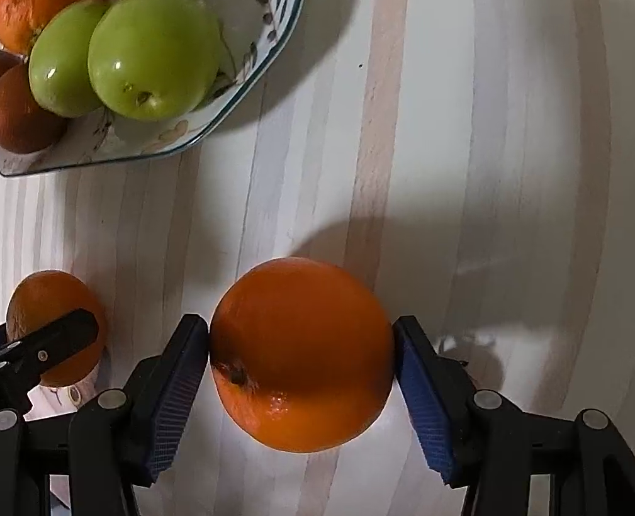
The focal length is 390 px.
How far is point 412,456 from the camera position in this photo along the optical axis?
0.14 m

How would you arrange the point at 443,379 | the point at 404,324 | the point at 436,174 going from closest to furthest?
the point at 443,379 < the point at 404,324 < the point at 436,174

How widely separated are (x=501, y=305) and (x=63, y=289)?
0.649 ft

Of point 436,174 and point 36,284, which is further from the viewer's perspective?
point 36,284

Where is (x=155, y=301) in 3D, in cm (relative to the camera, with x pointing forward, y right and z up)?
(18.1, -8.0, -2.3)

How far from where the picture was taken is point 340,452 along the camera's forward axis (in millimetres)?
150

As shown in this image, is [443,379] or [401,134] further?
[401,134]

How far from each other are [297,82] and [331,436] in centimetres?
13.0

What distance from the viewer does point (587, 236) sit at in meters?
0.11

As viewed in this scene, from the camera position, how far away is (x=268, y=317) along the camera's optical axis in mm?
98

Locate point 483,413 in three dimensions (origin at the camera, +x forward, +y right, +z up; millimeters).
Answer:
(70, 34, -32)

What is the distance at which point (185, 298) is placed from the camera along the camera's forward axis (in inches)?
6.83

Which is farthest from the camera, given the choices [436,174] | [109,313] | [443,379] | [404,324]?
[109,313]

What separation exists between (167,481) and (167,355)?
0.16m

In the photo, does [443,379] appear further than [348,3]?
No

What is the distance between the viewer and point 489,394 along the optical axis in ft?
0.25

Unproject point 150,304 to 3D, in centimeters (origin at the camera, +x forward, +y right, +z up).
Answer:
(18.3, -8.4, -2.5)

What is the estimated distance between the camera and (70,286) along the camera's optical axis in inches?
6.79

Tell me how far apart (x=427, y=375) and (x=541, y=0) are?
0.464ft

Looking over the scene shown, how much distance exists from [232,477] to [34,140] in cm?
20.9

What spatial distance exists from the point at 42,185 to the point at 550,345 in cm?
30.4

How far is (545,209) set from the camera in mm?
117

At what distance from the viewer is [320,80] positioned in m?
0.14
